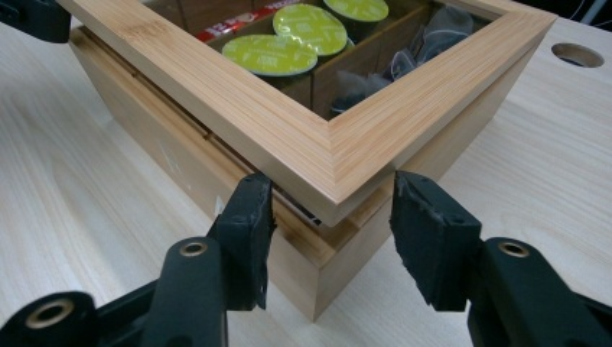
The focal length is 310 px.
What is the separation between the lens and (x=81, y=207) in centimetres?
20.6

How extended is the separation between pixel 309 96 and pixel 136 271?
0.143 metres

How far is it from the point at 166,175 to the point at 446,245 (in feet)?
0.664

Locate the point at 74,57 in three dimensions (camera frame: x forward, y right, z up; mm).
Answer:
(318, -236, 118)

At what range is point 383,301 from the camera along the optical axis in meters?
0.172

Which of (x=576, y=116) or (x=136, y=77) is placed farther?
(x=576, y=116)

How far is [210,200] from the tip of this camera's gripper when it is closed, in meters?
0.084

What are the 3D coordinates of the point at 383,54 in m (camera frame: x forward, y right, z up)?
(0.223, 0.056, 0.085)

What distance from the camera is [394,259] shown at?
0.614ft

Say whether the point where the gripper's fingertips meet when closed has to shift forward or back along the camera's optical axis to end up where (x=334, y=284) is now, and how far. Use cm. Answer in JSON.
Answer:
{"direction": "forward", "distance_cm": 2.6}

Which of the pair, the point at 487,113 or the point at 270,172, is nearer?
the point at 270,172

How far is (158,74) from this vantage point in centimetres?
12.0

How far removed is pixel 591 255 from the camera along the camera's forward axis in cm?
19.1

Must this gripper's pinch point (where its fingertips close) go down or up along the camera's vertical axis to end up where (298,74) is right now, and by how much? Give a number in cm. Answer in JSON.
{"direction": "up", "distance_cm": 5.9}

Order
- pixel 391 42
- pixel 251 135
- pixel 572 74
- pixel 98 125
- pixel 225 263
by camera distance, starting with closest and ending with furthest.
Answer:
pixel 225 263
pixel 251 135
pixel 391 42
pixel 98 125
pixel 572 74

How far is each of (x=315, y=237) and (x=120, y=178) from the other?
0.601ft

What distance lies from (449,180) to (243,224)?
19.7cm

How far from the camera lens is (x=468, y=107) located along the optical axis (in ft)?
0.554

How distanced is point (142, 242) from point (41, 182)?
0.097m

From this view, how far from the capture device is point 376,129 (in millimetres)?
99

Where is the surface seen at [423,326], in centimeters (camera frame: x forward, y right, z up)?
(16.4, 6.2, -8.0)

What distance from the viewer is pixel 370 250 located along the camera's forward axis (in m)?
0.169

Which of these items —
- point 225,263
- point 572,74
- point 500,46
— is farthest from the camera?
point 572,74

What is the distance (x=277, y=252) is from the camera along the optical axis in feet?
0.393

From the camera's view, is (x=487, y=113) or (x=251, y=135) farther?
(x=487, y=113)

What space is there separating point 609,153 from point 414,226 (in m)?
0.268

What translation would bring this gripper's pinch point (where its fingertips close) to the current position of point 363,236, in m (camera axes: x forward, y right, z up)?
(0.005, 0.013, -0.017)
